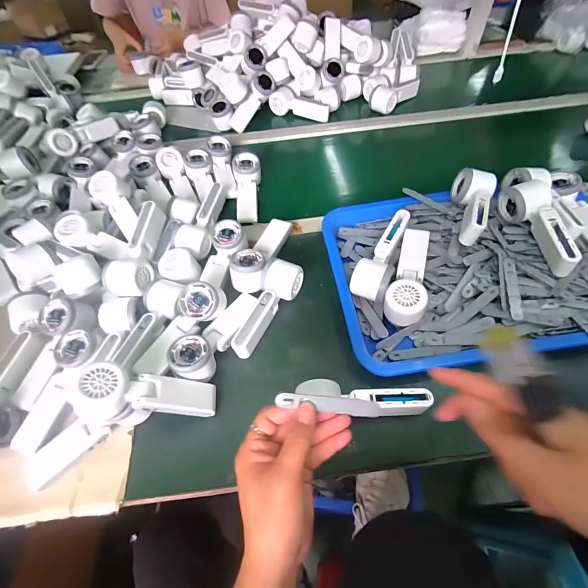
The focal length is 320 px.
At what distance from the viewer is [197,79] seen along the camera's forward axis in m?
0.912

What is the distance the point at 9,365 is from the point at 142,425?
0.724 feet

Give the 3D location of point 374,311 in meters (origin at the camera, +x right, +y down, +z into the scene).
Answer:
(0.125, 0.027, 0.499)

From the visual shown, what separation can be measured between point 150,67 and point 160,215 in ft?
2.784

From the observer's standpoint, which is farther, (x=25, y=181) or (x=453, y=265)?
(x=25, y=181)

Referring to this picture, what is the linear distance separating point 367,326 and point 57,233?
0.545 m

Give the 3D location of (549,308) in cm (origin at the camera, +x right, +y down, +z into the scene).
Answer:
(36.5, 2.0, 46.1)

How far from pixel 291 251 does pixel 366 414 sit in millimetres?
356

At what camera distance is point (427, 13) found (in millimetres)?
1045

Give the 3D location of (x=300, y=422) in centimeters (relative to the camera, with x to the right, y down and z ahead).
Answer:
(0.6, 11.1, 27.8)

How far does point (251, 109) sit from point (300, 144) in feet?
1.232

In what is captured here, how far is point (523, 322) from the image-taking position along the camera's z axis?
1.447ft

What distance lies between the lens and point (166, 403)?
0.397 m

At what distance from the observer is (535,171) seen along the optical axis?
0.545m

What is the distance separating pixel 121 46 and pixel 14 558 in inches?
59.56

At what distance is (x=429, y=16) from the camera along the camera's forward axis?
3.389ft

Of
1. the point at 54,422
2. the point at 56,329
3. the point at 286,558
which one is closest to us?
the point at 286,558

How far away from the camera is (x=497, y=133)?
153.4 centimetres

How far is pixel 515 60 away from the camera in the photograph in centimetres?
115.0

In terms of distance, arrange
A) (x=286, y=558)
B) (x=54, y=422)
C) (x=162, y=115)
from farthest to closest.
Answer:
(x=162, y=115), (x=54, y=422), (x=286, y=558)

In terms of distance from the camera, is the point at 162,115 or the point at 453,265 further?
the point at 162,115

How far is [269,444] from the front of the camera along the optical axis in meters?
0.288

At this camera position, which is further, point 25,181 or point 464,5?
point 464,5
